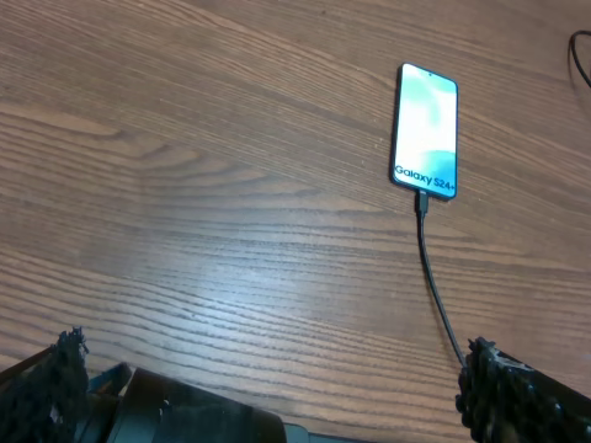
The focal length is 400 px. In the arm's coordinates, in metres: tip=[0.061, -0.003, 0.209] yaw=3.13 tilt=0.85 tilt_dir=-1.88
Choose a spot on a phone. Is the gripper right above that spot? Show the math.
Phone: at (427, 94)
Where the gripper would land: (179, 362)
Gap right in the picture ≈ 0.246 m
Gap up in the picture ≈ 0.287 m
Picture right, in the arm's axes = (cos(yaw), sin(yaw)) = (cos(3.13), sin(3.13)) = (-1.000, 0.012)
Picture up, in the arm's axes = (-sin(yaw), cos(yaw)) = (-0.012, -1.000)
Move = gap right × picture right + gap up × picture up = 0.246 × (-1.000, 0.012) + 0.287 × (-0.012, -1.000) = (-0.249, -0.284) m
Goal = tip + move = (0.061, -0.003) + (-0.249, -0.284) = (-0.188, -0.287) m
Length of the move = √((-0.249)² + (-0.284)²) = 0.378 m
Lined up (within 0.02 m)? 0.378 ≥ 0.02, so no
